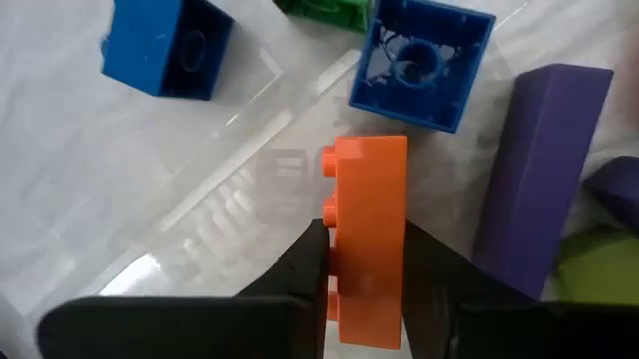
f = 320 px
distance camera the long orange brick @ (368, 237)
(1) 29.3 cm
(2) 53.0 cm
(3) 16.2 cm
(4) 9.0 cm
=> (4) 9.0 cm
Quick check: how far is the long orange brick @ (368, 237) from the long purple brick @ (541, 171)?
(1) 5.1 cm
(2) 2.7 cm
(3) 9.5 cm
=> (1) 5.1 cm
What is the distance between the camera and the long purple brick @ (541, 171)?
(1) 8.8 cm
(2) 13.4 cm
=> (1) 8.8 cm
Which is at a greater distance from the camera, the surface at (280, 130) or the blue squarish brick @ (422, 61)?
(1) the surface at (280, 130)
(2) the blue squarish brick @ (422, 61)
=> (1) the surface at (280, 130)
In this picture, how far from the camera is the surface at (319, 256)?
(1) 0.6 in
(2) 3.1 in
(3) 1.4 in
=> (2) 3.1 in
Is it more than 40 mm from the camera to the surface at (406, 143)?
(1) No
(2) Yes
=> (2) Yes
